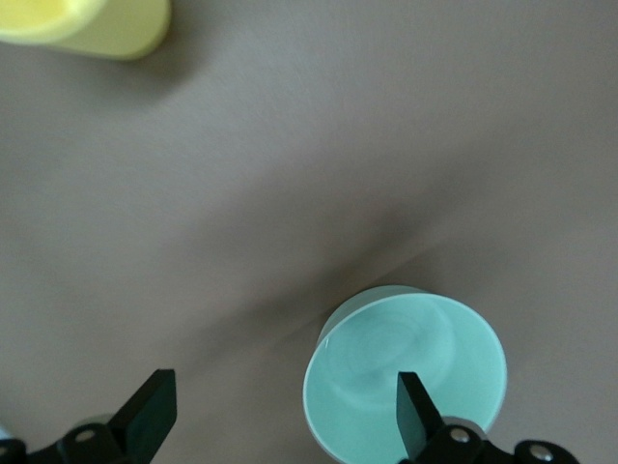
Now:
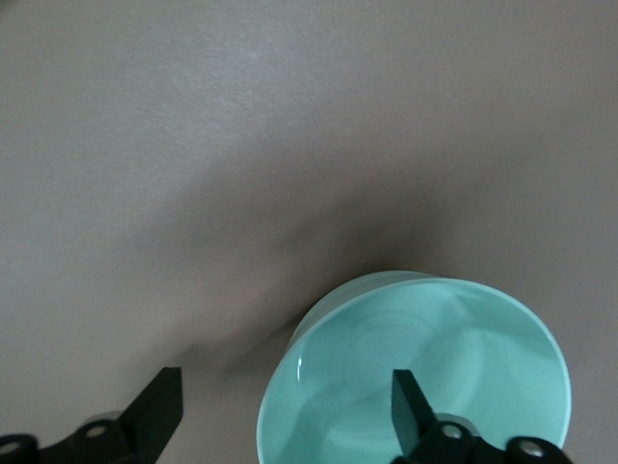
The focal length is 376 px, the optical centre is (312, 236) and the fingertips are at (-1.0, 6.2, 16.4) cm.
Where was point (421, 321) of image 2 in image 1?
[413, 321]
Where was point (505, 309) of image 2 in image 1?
[471, 319]
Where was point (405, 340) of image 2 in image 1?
[400, 333]
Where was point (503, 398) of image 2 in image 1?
[466, 381]
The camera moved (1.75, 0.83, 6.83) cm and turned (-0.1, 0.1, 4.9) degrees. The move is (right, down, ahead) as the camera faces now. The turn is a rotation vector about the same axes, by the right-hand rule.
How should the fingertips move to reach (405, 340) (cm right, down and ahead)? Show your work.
In image 1: (400, 333)
Lens distortion: small
Corrected for the turn = (400, 333) rotated by (0.1, -0.1, -4.9) degrees = (407, 324)
Disparity in y = 324 - 340 = -16 px
Pixels from centre = 324 - 236 = 88 px
Depth = (focal length * move down - pixels from centre * move ahead) / disparity = (376 * 0.83 - 88 * 6.83) / (-16) = (312.08 - 601.04) / (-16) = -288.96 / (-16) = 18.1 cm
Right of the camera = (x - centre x) * depth / focal length = (405 - 312) * 18.1 / 376 = 4.5 cm
Down from the camera = (y - centre y) * depth / focal length = (340 - 236) * 18.1 / 376 = 5.0 cm
From the fingertips = (right, down, depth) - fingertips = (4.5, 5.0, 18.1) - (-1.0, 6.2, 16.4) = (5.5, -1.2, 1.7) cm
Between the fingers? no
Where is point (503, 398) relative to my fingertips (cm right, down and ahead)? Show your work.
In image 1: (466, 381)
Lens distortion: small
Corrected for the turn = (466, 381) rotated by (0.1, -0.1, -4.9) degrees = (477, 367)
Disparity in y = 367 - 398 = -31 px
Pixels from centre = 367 - 236 = 131 px
Depth = (focal length * move down - pixels from centre * move ahead) / disparity = (376 * 0.83 - 131 * 6.83) / (-31) = (312.08 - 894.73) / (-31) = -582.65 / (-31) = 18.8 cm
Right of the camera ≈ 9.7 cm
Down from the camera ≈ 8.2 cm
From the fingertips = (right, down, depth) - fingertips = (9.7, 8.2, 18.8) - (-1.0, 6.2, 16.4) = (10.7, 2.0, 2.4) cm
Between the fingers? no
